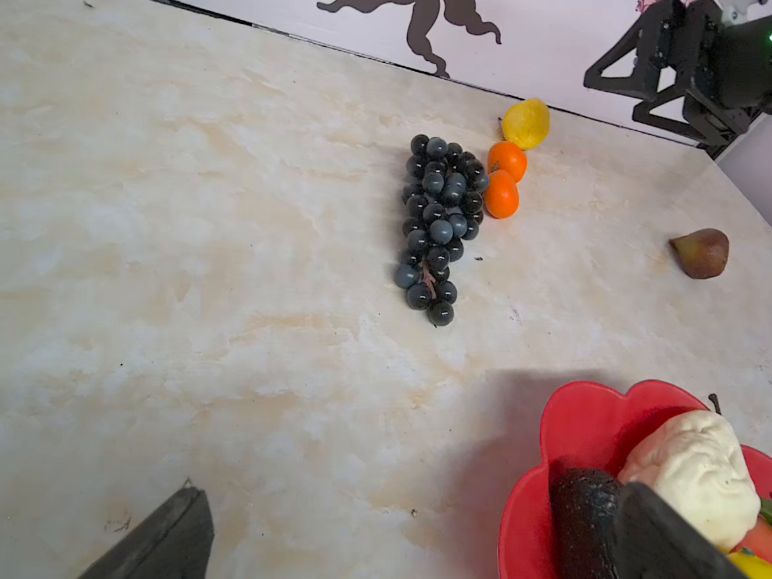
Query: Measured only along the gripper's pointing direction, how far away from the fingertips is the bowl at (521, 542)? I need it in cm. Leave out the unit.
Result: 7.5
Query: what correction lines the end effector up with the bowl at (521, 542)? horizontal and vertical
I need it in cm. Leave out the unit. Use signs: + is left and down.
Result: [-5.7, 12.7]
